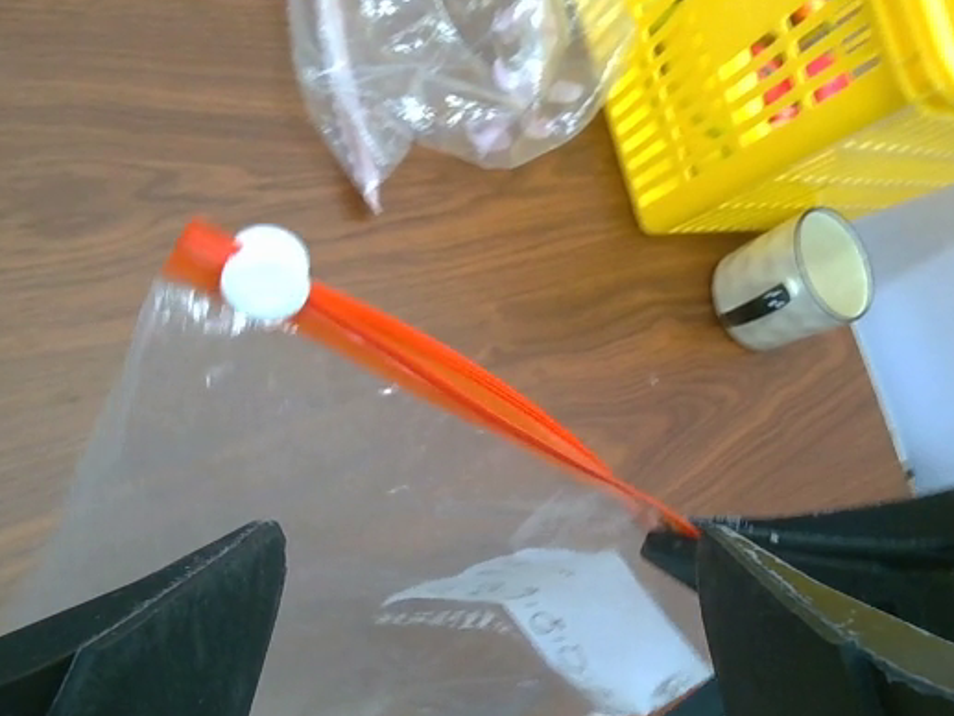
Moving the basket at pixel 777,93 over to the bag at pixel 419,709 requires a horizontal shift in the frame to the left.
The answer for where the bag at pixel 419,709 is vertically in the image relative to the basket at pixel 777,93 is down.
